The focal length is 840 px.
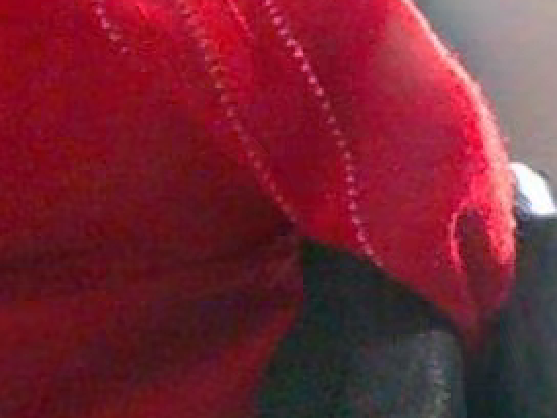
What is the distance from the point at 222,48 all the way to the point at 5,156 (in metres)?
0.029

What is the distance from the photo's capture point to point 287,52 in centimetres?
7.4

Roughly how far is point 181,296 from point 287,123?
0.095 feet

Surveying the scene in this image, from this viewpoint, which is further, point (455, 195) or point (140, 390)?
point (140, 390)

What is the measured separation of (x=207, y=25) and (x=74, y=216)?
0.029 meters

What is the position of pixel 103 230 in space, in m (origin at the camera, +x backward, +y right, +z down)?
(-0.095, -0.019, 0.002)

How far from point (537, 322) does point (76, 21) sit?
50mm

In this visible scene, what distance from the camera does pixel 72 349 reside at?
97mm

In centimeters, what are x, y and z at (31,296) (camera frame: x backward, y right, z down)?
(-9.8, -2.7, 1.0)

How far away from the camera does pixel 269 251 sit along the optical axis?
91mm

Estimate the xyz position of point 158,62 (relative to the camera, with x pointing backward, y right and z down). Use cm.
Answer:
(-7.9, -1.1, -1.4)

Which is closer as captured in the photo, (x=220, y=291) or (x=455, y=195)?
(x=455, y=195)

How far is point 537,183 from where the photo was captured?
3.01 inches

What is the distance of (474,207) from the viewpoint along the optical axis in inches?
2.57

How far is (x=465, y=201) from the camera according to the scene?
0.213ft

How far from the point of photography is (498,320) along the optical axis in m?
0.067

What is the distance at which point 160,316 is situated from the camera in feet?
0.315

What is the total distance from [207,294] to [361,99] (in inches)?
1.32

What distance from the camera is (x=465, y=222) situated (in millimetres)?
65

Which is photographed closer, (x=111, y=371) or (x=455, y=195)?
(x=455, y=195)

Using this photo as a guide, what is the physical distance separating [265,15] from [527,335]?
3.6 cm
